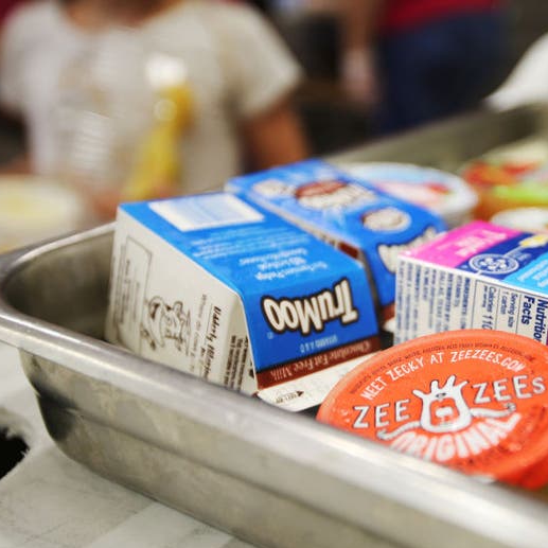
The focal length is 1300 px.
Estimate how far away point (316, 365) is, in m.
0.411
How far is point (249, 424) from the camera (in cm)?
33.5
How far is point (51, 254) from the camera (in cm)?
44.6
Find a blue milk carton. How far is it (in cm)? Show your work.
Position in the image: (236, 297)
Endpoints: (113, 250), (374, 350)
Apparent span = sqrt((374 - 113)^2 + (350 - 250)^2) = 280 px
Physical span ≈ 8.9 cm
Depth = focal length * physical span / apparent span = 1300 * 8.9 / 280 = 41.3 cm
